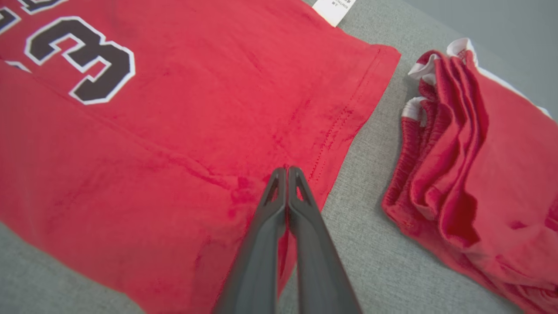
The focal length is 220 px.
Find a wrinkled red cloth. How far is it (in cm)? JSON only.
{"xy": [469, 202], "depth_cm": 10.4}
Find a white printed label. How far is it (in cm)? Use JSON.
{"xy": [326, 11], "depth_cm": 18.0}
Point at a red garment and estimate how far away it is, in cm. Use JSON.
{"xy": [229, 90], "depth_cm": 14.5}
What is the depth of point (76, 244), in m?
0.10
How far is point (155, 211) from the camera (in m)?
0.11
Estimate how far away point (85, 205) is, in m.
0.11
